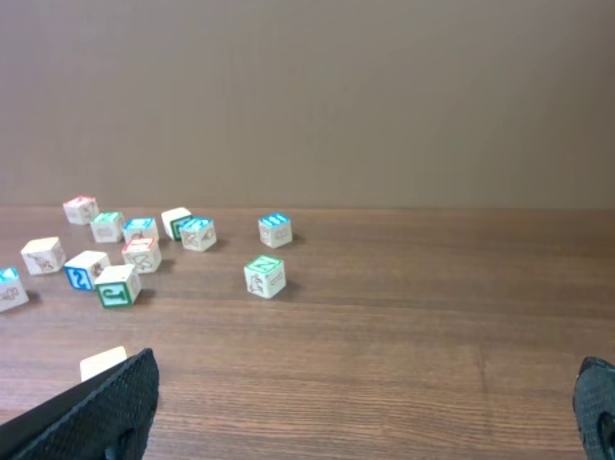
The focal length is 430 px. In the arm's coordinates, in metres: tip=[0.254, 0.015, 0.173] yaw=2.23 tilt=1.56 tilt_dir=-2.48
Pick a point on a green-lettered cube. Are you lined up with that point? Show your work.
Green-lettered cube: pixel (118, 284)
Where the gripper would land if it went straight down: below the picture
Offset right in the picture ≈ -0.245 m
Offset up in the picture ≈ 0.277 m
Picture right, in the arm's axes = (cos(yaw), sin(yaw)) = (cos(2.23), sin(2.23)) = (-0.612, 0.790)
Picture up, in the arm's axes = (-sin(yaw), cos(yaw)) = (-0.790, -0.612)
Move = offset right · picture right + offset up · picture up = -0.245 · (-0.612, 0.790) + 0.277 · (-0.790, -0.612) = (-0.069, -0.363) m
Target = tip + move = (0.254, 0.015) + (-0.069, -0.363) = (0.185, -0.348) m
Length of the move = √((-0.069)² + (-0.363)²) = 0.369 m
Lined up (within 0.02 m)? 0.369 ≥ 0.02, so no
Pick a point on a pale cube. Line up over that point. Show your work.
Pale cube: pixel (266, 268)
Where the gripper would land if it went straight down: below the picture
Offset right in the picture ≈ -0.103 m
Offset up in the picture ≈ 0.295 m
Picture right, in the arm's axes = (cos(yaw), sin(yaw)) = (cos(2.23), sin(2.23)) = (-0.612, 0.790)
Picture up, in the arm's axes = (-sin(yaw), cos(yaw)) = (-0.790, -0.612)
Move = offset right · picture right + offset up · picture up = -0.103 · (-0.612, 0.790) + 0.295 · (-0.790, -0.612) = (-0.170, -0.262) m
Target = tip + move = (0.254, 0.015) + (-0.170, -0.262) = (0.084, -0.247) m
Length of the move = √((-0.170)² + (-0.262)²) = 0.312 m
Lined up before moving (within 0.02 m)? 0.312 ≥ 0.02, so no
